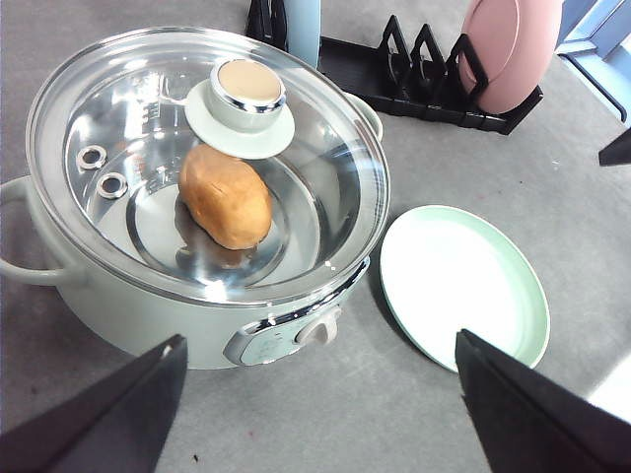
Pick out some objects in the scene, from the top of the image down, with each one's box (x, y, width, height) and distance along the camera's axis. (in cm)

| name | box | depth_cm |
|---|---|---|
| pink plate | [458, 0, 104, 113] | 56.3 |
| black dish rack | [245, 0, 298, 135] | 65.5 |
| white electric cooking pot | [0, 28, 389, 341] | 34.2 |
| brown bread roll | [178, 144, 94, 105] | 33.9 |
| light green plate | [381, 205, 169, 167] | 51.2 |

